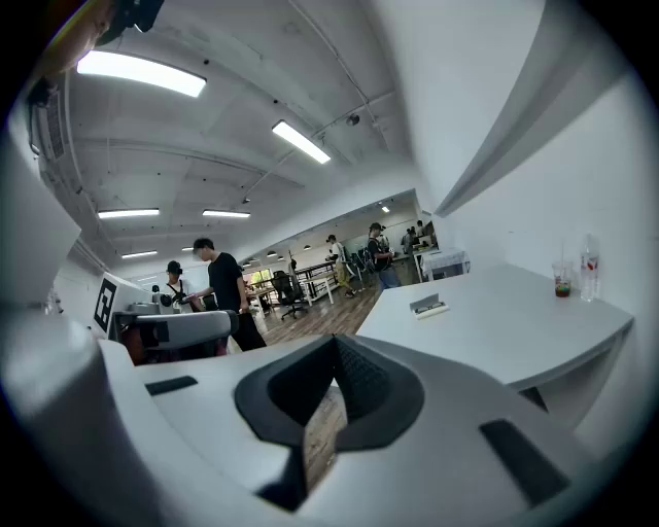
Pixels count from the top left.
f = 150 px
Q1. Is the case located at 426,304 more in the foreground than the surface at 444,234? (yes/no)
A1. yes

Q2. Where along the depth axis is the surface at 232,323, counting from the camera? Tell me briefly.
A2. Roughly 0.13 meters.

Q3. Camera-to-surface at 438,256 range? Tell me briefly.
A3. Close to 2.03 meters.

Q4. The surface at 232,323 to the case located at 426,304, how far? Tell me briefly.
A4. approx 0.81 meters

Q5. So how far away from us is the surface at 429,180 in this picture? Tell me briefly.
A5. 2.03 meters.

Q6. Please compute the straight-line distance between the surface at 279,273 and the surface at 438,256. Tell me briefly.
A6. About 3.31 meters, straight-line.

Q7. distance camera the surface at 279,273
Tell me briefly.
A7. About 3.64 meters from the camera.

Q8. If I'm looking through this camera, how far away is the surface at 268,160? Tell me briefly.
A8. Looks like 2.81 meters.

